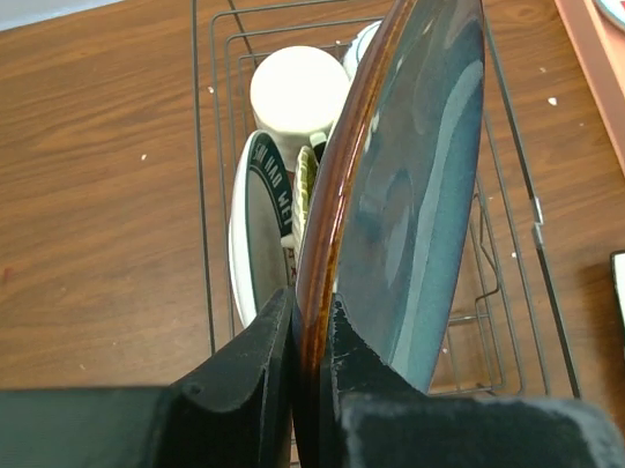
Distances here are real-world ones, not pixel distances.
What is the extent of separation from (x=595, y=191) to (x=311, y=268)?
45.5 centimetres

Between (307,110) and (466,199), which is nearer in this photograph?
(466,199)

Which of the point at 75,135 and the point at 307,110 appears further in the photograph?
the point at 75,135

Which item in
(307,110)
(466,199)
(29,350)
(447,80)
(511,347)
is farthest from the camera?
(29,350)

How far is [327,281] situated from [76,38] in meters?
0.567

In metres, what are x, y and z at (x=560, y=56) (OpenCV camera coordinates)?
(0.277, -0.198, 0.481)

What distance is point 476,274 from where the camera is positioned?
43.1cm

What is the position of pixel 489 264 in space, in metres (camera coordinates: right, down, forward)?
(0.173, 0.029, 0.432)

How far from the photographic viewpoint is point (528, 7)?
49.9 cm

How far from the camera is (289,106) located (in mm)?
368

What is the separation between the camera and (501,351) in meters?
0.411

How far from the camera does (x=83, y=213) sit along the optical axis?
475 millimetres

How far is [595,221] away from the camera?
434 mm

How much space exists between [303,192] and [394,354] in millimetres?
111

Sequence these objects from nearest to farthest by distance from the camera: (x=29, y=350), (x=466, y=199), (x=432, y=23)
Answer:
(x=432, y=23) → (x=466, y=199) → (x=29, y=350)

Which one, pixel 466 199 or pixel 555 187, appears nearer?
pixel 466 199

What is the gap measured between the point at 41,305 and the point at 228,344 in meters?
0.437

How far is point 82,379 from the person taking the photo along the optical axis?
1.423ft

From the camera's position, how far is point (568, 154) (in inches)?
17.83

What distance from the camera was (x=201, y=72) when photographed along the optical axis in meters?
0.507

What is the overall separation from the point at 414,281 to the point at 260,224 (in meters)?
0.099

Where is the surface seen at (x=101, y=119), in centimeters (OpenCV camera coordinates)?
(-23.1, -12.5, 50.0)
